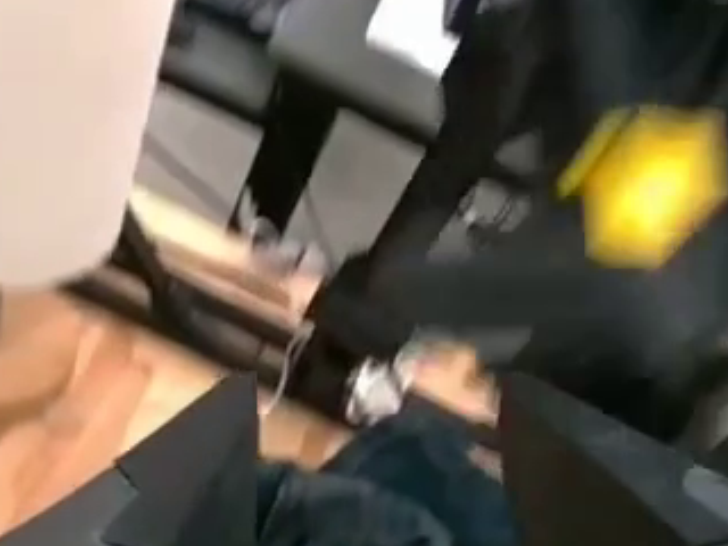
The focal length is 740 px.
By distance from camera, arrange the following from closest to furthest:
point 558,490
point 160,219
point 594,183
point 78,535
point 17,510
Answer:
point 78,535
point 558,490
point 594,183
point 17,510
point 160,219

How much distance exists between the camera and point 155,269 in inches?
24.37

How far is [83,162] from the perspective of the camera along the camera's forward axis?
40.5 cm

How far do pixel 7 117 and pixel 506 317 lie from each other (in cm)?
32.2

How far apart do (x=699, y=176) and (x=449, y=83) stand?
31.5cm

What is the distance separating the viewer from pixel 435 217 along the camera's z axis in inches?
20.66

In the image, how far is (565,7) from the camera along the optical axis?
0.613ft

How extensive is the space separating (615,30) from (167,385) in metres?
0.529

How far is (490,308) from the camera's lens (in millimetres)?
141

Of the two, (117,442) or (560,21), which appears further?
(117,442)

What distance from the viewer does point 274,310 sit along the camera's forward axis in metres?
0.732

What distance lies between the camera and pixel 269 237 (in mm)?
807

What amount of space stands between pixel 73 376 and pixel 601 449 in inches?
23.00

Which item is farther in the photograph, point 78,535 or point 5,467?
point 5,467

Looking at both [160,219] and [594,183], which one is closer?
[594,183]

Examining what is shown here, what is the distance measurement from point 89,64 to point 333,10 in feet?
2.155

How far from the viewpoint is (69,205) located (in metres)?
0.418

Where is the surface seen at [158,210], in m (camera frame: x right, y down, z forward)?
(-0.219, -0.066, 0.767)

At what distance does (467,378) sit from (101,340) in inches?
14.62

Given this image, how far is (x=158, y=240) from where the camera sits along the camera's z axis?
0.737 meters

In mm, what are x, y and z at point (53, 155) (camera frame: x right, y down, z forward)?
(-170, -64, 391)

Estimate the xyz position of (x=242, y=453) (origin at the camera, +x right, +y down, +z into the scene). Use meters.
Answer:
(-0.015, 0.022, 0.090)

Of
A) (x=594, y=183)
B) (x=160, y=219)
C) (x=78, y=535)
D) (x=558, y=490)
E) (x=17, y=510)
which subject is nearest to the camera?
(x=78, y=535)
